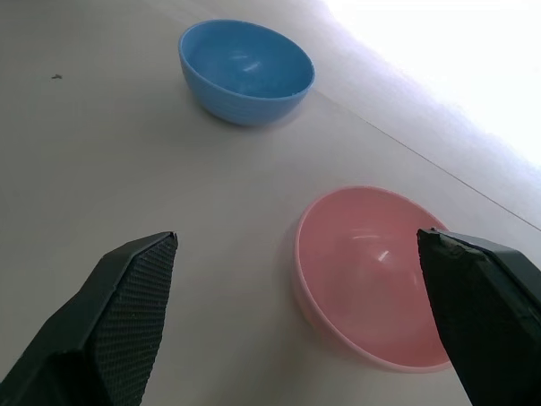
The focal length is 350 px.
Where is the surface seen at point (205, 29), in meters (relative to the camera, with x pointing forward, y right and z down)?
(0.357, -0.066, -0.177)

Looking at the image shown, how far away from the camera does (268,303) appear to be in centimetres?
24.6

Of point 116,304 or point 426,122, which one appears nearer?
point 116,304

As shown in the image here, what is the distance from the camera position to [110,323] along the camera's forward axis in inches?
2.48

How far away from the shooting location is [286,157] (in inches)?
13.63

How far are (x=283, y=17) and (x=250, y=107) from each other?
0.300 m

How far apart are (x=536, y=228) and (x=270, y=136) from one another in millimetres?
317

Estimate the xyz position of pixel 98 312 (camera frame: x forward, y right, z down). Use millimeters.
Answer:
(62, -31, 19)

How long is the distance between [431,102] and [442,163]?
128mm

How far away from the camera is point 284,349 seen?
22.9cm

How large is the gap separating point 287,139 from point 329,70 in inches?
6.84

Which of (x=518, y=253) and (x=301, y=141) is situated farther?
(x=301, y=141)

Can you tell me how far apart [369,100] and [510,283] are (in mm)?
428

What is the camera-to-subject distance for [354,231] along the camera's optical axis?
0.292 metres

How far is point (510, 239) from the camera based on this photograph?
0.371 m

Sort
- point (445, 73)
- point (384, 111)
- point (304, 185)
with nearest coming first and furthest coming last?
1. point (304, 185)
2. point (384, 111)
3. point (445, 73)

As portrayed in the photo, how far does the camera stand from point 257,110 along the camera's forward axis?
320 mm

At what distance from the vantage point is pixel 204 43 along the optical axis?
360 millimetres

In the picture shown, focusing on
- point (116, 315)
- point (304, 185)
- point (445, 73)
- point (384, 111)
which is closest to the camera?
point (116, 315)

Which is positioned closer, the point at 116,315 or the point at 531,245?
the point at 116,315

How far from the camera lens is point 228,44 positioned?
37.8 centimetres

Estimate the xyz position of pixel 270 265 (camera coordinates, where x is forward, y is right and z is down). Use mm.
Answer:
(264, 0, 47)

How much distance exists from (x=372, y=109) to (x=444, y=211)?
0.159m
